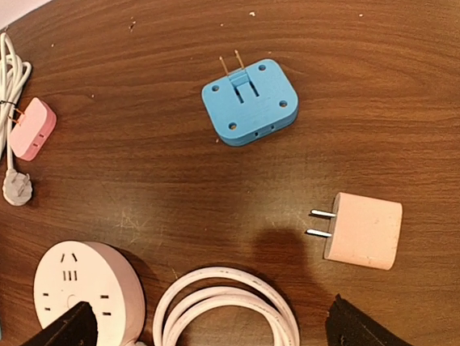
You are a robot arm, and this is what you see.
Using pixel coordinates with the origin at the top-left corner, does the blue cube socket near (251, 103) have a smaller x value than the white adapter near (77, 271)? No
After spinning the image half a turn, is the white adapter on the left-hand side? No
